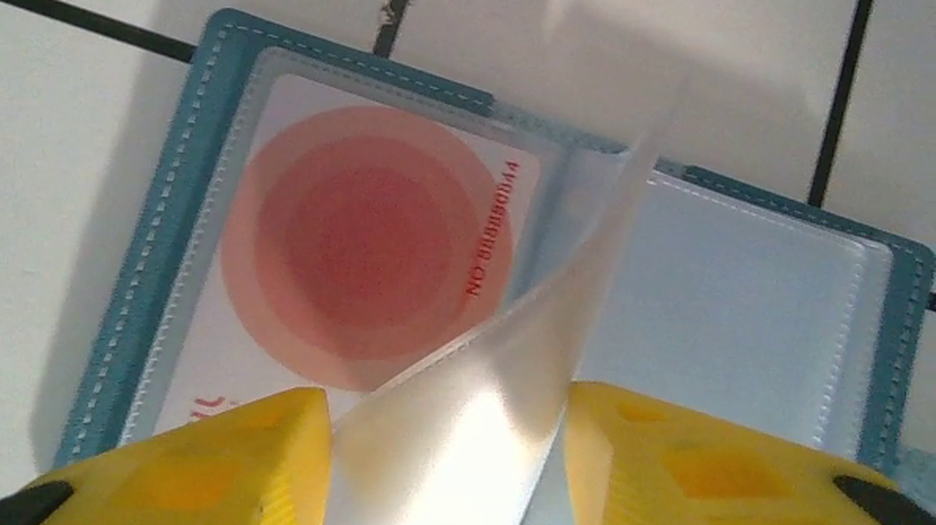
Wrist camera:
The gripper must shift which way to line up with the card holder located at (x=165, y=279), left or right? Left.
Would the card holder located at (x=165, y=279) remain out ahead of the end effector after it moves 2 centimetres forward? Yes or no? Yes.
